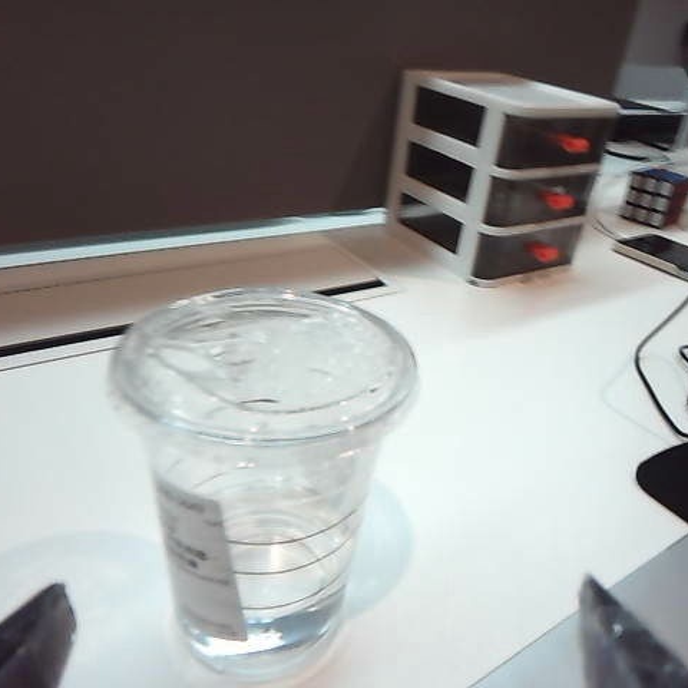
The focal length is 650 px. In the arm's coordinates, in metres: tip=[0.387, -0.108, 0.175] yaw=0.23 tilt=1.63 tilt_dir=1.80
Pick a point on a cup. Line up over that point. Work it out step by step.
Cup: at (260, 465)
Spot straight below the gripper: below the image
Error right in the image: about -0.024 m
Error up in the image: about 0.080 m
Image right, in the arm's axes = (cos(yaw), sin(yaw)) = (cos(0.23), sin(0.23)) = (0.974, 0.228)
Image up, in the arm's axes = (-sin(yaw), cos(yaw)) = (-0.228, 0.974)
Move = error right * image right + error up * image up = -0.024 * (0.974, 0.228) + 0.080 * (-0.228, 0.974) = (-0.042, 0.072) m
Target = tip + move = (0.387, -0.108) + (-0.042, 0.072) = (0.345, -0.036) m
Distance to move = sqrt((-0.042)^2 + 0.072^2) = 0.083 m
Lined up before the move (within 0.02 m)? 0.083 >= 0.02, so no
